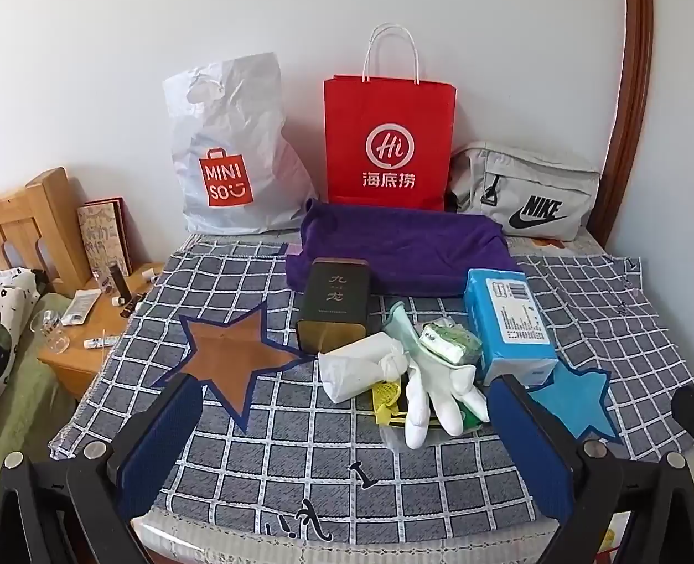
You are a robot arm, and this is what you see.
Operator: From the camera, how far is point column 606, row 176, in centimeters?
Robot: 66.5 centimeters.
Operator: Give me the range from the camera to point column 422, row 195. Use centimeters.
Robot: 61.8 centimeters.
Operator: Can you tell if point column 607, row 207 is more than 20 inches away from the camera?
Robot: Yes.
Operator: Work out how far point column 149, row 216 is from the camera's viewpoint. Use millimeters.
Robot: 773 millimeters.
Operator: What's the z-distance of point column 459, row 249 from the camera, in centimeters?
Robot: 57.3 centimeters.
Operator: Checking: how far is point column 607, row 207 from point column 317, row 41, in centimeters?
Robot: 80.8 centimeters.
